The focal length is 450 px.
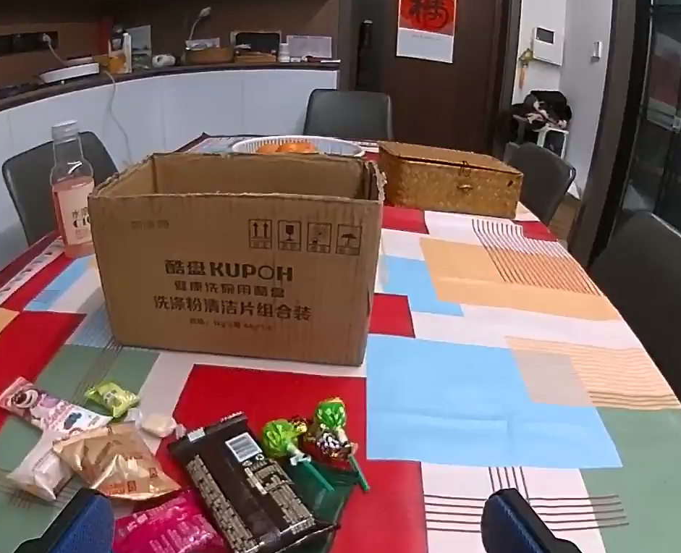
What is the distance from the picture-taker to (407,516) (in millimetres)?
251

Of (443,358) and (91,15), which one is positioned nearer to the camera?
(443,358)

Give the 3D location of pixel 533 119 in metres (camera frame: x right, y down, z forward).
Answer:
(1.005, -0.852, 2.095)

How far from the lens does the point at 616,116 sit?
66.90 inches

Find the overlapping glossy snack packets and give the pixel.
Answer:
[137,467]

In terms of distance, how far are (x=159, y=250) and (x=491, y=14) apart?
270.2cm

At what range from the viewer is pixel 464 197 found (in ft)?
2.581

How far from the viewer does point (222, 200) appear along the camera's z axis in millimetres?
309

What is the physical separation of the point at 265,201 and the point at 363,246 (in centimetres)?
7.7

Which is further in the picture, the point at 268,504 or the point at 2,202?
the point at 2,202

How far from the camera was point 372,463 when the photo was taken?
0.948ft

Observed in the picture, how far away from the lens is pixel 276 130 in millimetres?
2171

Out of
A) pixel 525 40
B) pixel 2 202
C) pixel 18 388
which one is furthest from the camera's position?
pixel 525 40

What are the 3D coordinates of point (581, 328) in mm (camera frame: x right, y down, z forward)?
(291, 50, 480)

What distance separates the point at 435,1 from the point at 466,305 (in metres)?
2.448

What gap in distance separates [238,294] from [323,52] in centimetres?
223.7

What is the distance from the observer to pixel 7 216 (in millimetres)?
1047

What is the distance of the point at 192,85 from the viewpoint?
2.056 m
